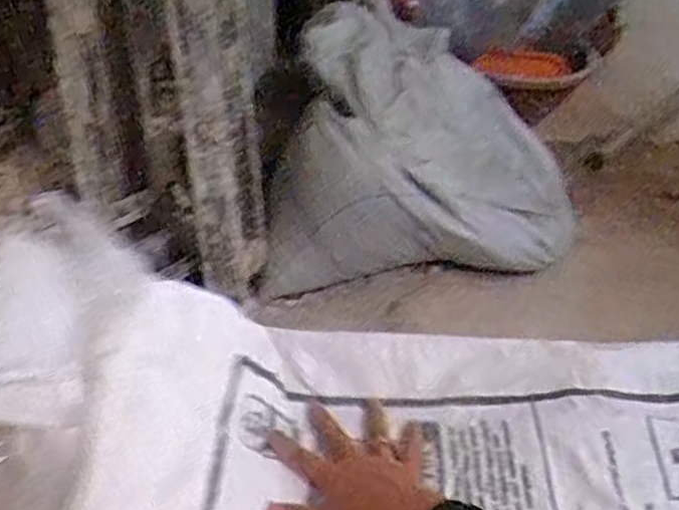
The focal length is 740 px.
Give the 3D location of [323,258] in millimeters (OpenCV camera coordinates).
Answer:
(-21, 5, 1006)

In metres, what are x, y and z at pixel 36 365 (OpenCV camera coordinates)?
(-0.196, 0.072, 0.480)

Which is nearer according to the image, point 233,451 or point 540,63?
point 233,451

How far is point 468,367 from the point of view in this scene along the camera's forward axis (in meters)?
0.661

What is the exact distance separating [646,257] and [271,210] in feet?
1.759

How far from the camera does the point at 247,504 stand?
1.841ft

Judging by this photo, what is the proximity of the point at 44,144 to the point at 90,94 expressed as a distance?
0.276m

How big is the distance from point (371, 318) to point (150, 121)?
1.284 ft

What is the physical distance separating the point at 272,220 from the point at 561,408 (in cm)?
51.4

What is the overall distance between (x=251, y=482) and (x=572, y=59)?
1035mm

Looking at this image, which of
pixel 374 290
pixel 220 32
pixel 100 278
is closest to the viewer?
pixel 100 278

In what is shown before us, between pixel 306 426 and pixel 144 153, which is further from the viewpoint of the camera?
pixel 144 153

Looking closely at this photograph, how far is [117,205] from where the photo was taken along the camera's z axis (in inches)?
42.03

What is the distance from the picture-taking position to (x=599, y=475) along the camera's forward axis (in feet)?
1.847

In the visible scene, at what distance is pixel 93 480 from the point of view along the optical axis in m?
0.475

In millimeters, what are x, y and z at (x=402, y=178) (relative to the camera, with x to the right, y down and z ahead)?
(81, -99, 959)

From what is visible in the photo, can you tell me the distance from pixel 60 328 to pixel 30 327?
19 millimetres

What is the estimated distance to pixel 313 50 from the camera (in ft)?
3.456

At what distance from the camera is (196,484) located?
0.534 metres

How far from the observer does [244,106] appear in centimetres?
96.1

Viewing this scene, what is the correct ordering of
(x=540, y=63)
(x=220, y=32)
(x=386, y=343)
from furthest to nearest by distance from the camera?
(x=540, y=63)
(x=220, y=32)
(x=386, y=343)

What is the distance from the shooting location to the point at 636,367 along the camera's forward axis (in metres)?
0.639
